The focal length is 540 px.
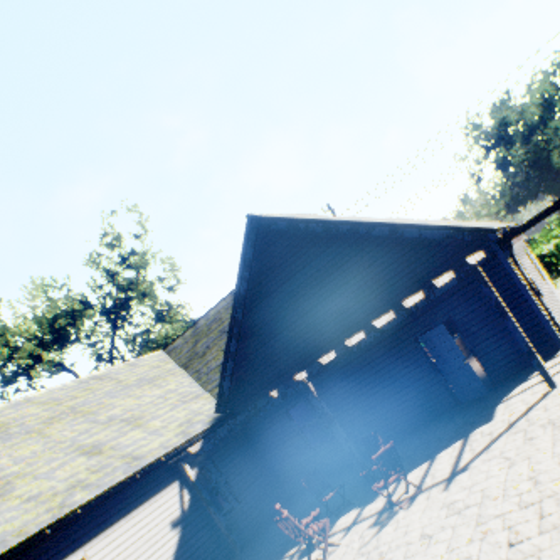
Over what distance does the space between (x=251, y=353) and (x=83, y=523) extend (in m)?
7.05

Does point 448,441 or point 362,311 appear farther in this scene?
point 362,311

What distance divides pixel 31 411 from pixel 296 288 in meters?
9.46

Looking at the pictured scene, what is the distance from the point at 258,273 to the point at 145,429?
19.1ft

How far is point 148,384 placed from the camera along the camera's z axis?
20.5m

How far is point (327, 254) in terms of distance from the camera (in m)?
15.7

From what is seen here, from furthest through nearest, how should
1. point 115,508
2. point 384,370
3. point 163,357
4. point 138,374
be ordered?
point 163,357, point 138,374, point 384,370, point 115,508

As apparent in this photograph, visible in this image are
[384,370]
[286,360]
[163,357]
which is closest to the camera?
[384,370]

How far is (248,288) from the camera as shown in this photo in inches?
654

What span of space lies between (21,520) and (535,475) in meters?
10.4

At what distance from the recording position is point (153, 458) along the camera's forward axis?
14.3m

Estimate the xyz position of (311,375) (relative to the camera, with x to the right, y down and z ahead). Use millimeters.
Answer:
(790, 2363, 12774)

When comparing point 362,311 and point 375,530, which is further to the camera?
point 362,311

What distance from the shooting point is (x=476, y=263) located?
10.8 metres

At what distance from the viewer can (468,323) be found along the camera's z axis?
14.0 metres

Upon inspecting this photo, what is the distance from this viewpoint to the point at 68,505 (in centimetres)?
1195

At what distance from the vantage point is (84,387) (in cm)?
2004

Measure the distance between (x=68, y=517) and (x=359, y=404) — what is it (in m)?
8.22

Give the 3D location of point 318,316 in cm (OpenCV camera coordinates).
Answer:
(119, 118, 1599)

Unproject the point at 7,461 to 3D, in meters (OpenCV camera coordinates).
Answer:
(-7.00, 4.79, 14.14)

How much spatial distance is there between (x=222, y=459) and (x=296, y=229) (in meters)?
7.36

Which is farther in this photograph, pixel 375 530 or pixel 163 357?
pixel 163 357

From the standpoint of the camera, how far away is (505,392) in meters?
12.4
